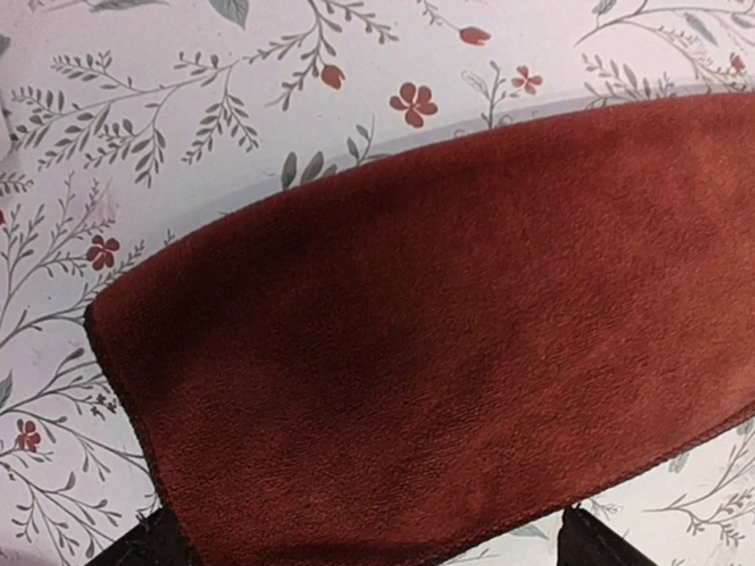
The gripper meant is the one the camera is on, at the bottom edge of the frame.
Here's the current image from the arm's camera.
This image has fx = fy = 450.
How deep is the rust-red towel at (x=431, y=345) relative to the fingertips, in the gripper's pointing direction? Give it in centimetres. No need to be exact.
Approx. 7 centimetres
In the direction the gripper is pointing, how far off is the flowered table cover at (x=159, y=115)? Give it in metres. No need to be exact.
Approx. 0.10 metres
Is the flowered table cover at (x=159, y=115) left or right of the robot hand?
Left
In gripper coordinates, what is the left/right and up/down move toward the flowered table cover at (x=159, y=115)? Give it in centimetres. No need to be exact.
Left by 8 centimetres / up by 9 centimetres
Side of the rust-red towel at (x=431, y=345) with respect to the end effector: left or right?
Right
